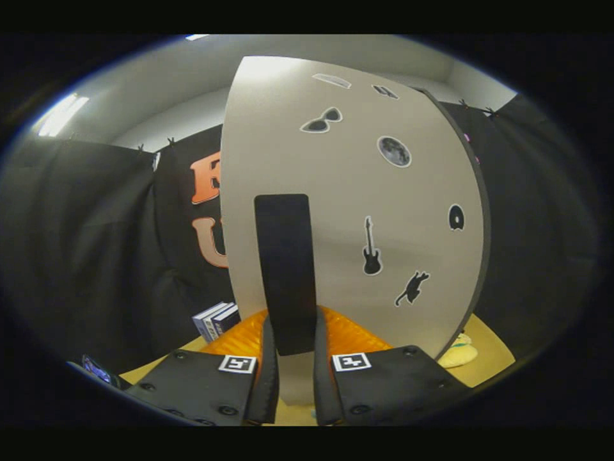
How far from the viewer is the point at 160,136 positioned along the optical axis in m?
1.62

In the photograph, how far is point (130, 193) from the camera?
86.2 cm

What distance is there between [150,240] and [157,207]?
0.777ft

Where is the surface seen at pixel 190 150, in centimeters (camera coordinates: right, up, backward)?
(-72.2, 59.4, -108.9)

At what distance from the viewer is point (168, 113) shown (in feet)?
5.47

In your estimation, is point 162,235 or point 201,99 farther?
point 201,99

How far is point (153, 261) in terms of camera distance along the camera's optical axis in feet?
2.94

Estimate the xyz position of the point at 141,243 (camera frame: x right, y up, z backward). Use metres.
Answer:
(-0.906, -0.071, -0.885)

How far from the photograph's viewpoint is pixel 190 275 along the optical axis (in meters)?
0.93

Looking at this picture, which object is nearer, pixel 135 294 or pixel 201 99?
pixel 135 294

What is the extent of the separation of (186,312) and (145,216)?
67.0 centimetres

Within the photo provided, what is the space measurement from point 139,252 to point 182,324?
504mm

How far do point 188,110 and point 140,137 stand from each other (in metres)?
0.80

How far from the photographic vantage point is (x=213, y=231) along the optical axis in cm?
91.4

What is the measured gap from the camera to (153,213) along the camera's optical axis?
0.98m

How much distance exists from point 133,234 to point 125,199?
0.23m

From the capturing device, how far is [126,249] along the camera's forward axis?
79.1 centimetres

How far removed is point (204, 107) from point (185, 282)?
73.44 inches

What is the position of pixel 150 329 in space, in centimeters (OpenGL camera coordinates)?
(-80.2, -57.9, -73.6)

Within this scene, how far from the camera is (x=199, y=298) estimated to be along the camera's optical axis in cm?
90.9
